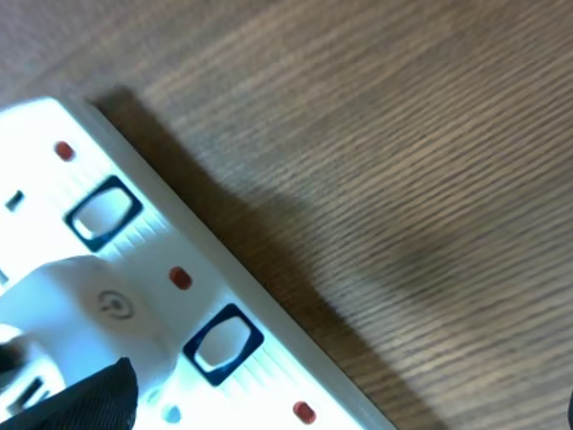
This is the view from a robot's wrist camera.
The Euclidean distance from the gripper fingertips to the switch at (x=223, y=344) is 5.5 cm.
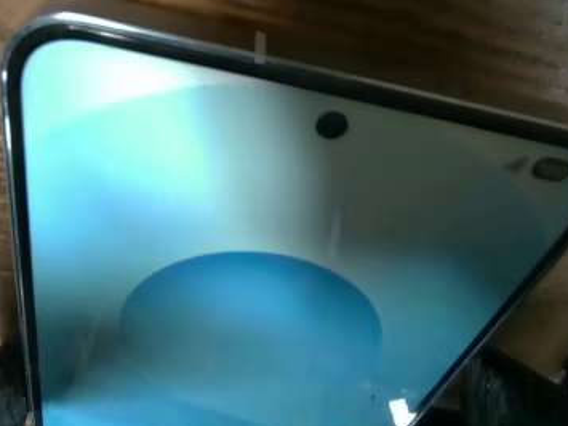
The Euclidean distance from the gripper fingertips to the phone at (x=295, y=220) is 3.8 cm.
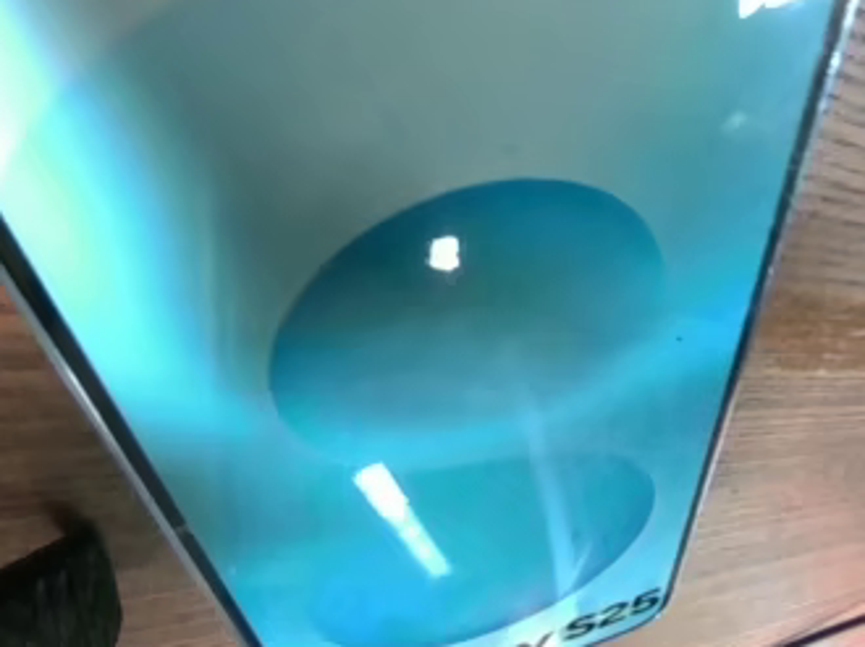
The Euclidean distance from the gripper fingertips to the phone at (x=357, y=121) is 5.7 cm.
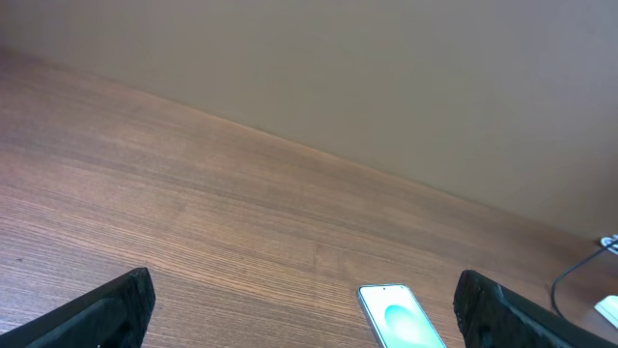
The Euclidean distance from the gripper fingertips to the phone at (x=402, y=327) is 26.7 cm.
